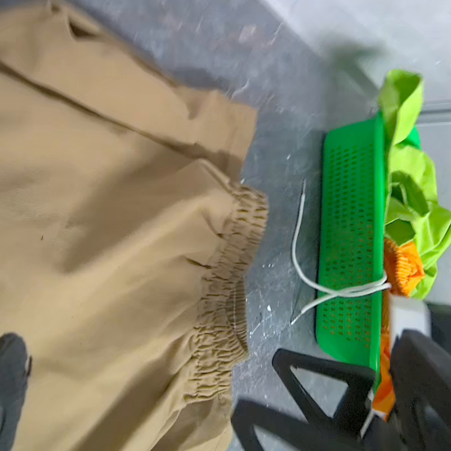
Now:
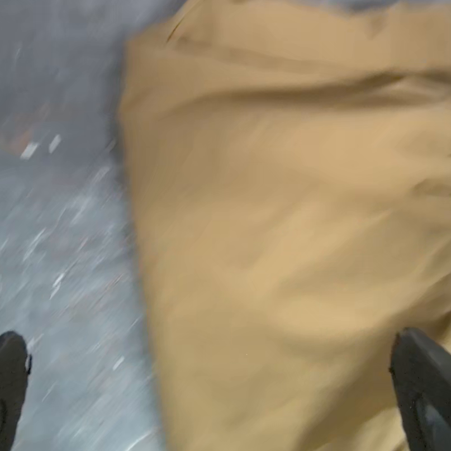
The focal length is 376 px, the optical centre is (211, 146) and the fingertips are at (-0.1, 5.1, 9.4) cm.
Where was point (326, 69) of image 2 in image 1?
[140, 132]
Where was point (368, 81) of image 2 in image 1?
[172, 150]
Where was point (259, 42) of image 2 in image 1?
[83, 90]
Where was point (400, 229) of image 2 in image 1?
[156, 293]
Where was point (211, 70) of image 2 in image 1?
[19, 98]
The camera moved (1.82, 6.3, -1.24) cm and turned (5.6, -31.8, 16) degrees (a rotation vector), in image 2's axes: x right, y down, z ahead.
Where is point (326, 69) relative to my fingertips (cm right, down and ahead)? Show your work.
Match in image 1: (140, 132)
Lens distortion: small
Corrected for the turn = (140, 132) rotated by (-5.6, 31.8, -16) degrees = (358, 160)
Parallax in y = 160 − 69 = 91 px
Pixels from centre = 160 − 146 = 14 px
Depth = (focal length × move down − pixels from centre × move ahead) ÷ parallax = (376 × 6.3 − 14 × (-1.24)) ÷ 91 = (2368.8 − (-17.36)) ÷ 91 = 2386.16 ÷ 91 = 26.2 cm
Right of the camera ≈ 8.1 cm
Down from the camera ≈ -5.0 cm
From the fingertips = (right, down, depth) − fingertips = (8.1, -5.0, 26.2) − (-0.1, 5.1, 9.4) = (8.2, -10.1, 16.8) cm
Would the fingertips close on that exact spot? no
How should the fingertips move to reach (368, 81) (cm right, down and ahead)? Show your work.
Match in image 1: (172, 150)
Lens distortion: small
Corrected for the turn = (172, 150) rotated by (-5.6, 31.8, -16) degrees = (400, 170)
Parallax in y = 170 − 81 = 89 px
Pixels from centre = 170 − 146 = 24 px
Depth = (focal length × move down − pixels from centre × move ahead) ÷ parallax = (376 × 6.3 − 24 × (-1.24)) ÷ 89 = (2368.8 − (-29.76)) ÷ 89 = 2398.56 ÷ 89 = 27.0 cm
Right of the camera ≈ 11.3 cm
Down from the camera ≈ -4.4 cm
From the fingertips = (right, down, depth) − fingertips = (11.3, -4.4, 27.0) − (-0.1, 5.1, 9.4) = (11.4, -9.5, 17.6) cm
Would the fingertips close on that exact spot? no
